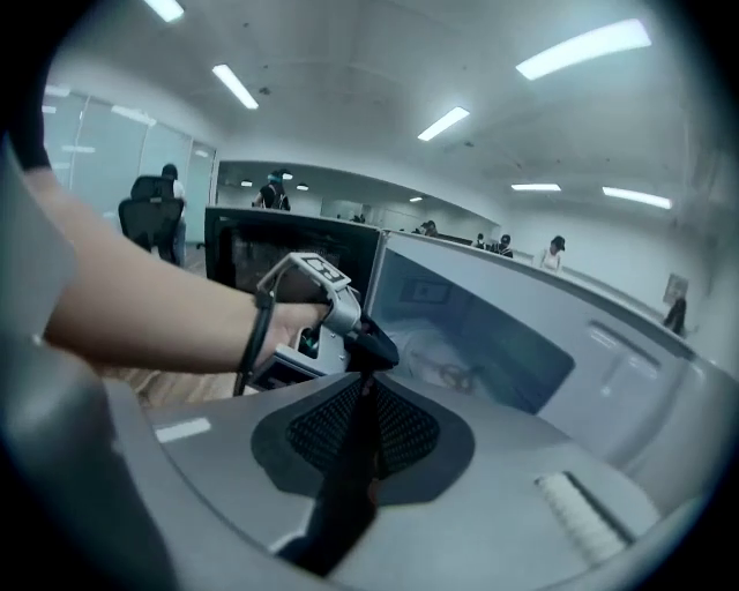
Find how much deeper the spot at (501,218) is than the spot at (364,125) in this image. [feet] 5.0 ft
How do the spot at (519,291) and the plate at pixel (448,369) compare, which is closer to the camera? The spot at (519,291)
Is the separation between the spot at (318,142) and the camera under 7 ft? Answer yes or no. No
